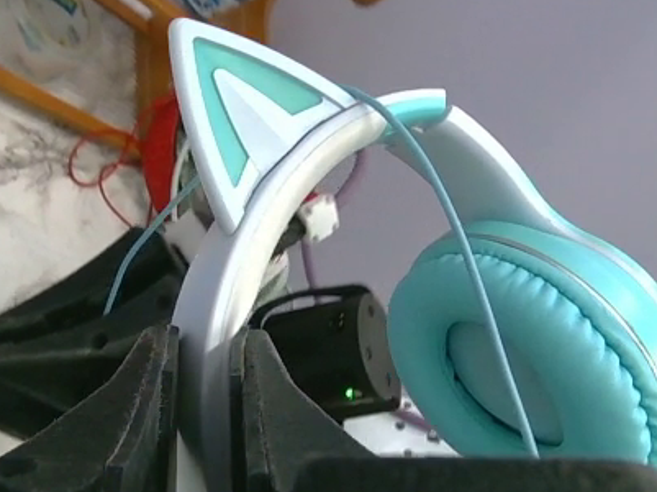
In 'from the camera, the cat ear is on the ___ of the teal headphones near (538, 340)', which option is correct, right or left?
left
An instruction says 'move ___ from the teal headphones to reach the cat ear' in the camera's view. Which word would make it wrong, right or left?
right
